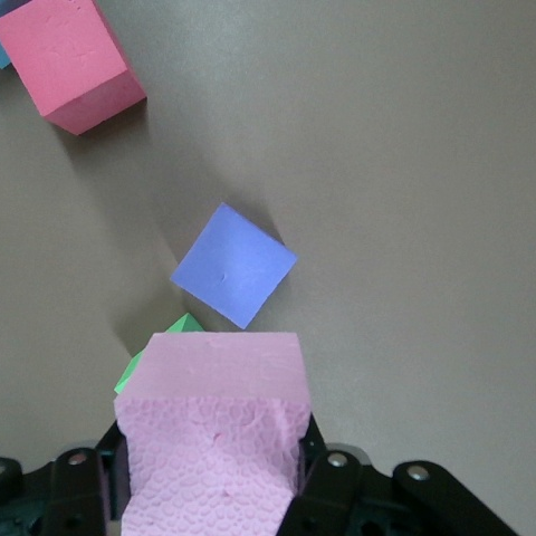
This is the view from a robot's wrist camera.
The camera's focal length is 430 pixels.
Q1. A point further along the ray from the pink block at (65, 50) past the blue block at (233, 267) lies on which side of the blue block at (233, 267), right or left?
A1. right

Q2. Is the blue block at (233, 267)'s pixel column index in the image higher than the pink block at (65, 50)'s?
A2. yes

